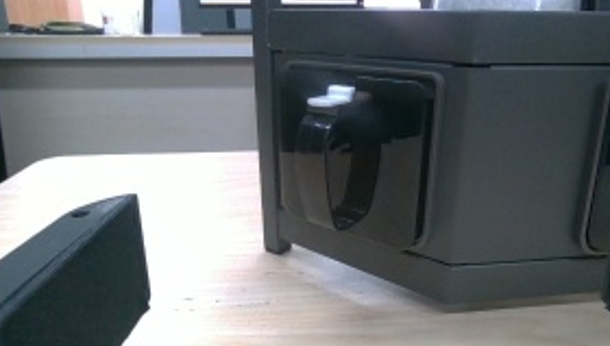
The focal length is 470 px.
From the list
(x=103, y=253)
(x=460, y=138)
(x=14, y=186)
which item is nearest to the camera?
(x=103, y=253)

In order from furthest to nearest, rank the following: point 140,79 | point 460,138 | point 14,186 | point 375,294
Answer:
point 140,79, point 14,186, point 375,294, point 460,138

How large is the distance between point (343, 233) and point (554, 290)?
92 mm

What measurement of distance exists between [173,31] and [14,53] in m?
0.89

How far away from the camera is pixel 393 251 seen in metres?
0.20

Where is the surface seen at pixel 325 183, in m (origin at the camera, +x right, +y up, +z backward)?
(0.008, -0.004, -0.175)

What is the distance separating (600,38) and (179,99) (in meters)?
1.54

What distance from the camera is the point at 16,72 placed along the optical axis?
59.45 inches

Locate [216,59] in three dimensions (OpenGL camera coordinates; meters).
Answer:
(-0.286, 0.369, -1.567)

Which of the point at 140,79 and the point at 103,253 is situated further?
the point at 140,79

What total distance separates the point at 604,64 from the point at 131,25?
5.556ft

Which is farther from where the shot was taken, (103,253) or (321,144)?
(321,144)

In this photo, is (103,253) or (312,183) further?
(312,183)

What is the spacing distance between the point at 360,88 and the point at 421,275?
80mm

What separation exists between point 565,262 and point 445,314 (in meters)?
0.05

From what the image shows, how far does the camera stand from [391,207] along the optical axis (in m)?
0.19

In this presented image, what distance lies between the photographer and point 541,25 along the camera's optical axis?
160 millimetres

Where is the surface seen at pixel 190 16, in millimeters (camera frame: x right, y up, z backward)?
(-532, 733, -2250)

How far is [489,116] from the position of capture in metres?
0.17

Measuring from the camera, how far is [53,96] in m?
1.54

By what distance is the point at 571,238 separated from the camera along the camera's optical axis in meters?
0.19

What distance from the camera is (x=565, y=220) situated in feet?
0.60

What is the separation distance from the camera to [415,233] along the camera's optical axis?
7.33 inches
